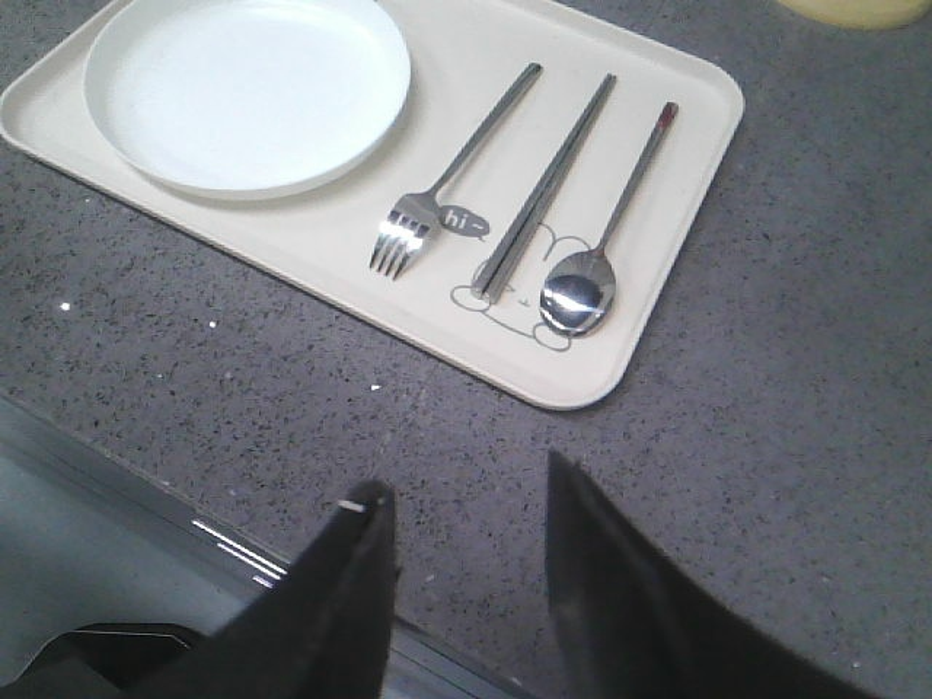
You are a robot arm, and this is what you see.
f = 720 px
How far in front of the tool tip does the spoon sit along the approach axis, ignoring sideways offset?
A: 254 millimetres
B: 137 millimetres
A
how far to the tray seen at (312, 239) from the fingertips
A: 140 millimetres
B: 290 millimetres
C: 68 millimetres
B
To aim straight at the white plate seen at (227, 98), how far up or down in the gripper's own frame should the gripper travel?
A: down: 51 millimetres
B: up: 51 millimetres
B
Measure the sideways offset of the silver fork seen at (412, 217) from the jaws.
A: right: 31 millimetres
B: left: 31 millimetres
B
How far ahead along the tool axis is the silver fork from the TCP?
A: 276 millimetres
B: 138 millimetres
A
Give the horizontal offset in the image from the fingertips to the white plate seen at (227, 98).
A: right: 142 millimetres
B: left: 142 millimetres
B
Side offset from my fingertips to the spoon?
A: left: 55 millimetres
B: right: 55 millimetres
B
